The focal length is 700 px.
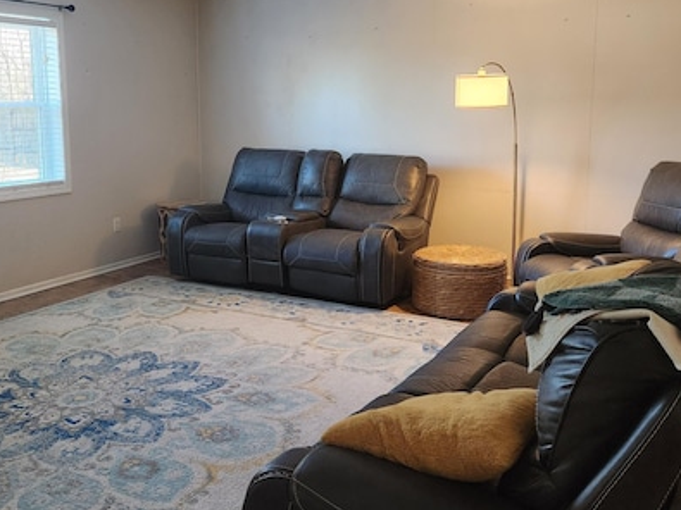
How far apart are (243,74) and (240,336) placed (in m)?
3.15

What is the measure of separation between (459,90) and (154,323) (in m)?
2.52

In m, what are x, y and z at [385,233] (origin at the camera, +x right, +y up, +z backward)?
(0.30, 0.15, -4.80)

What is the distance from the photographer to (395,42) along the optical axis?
5.69m

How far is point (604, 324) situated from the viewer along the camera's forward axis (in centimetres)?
135

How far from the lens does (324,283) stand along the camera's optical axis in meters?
4.97

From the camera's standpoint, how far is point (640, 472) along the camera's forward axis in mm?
1256

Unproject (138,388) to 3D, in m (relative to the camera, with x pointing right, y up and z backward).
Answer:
(-0.99, -0.65, -3.41)

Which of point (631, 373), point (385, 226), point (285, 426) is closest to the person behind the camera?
point (631, 373)

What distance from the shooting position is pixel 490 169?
554 centimetres

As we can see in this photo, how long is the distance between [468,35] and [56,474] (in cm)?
431

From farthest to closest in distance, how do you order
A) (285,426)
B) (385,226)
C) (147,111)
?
(147,111) → (385,226) → (285,426)

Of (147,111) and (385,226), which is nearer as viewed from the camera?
(385,226)

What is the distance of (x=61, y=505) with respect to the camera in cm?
242

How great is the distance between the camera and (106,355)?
3.85 metres

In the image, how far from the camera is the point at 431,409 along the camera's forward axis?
1.57m

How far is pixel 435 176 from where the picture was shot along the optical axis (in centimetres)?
554

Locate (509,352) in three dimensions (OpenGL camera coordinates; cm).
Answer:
(64, -37, -273)

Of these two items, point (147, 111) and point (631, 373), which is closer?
point (631, 373)

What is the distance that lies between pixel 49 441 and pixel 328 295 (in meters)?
2.46

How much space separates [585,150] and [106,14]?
3963mm

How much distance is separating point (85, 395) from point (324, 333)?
1.52 meters
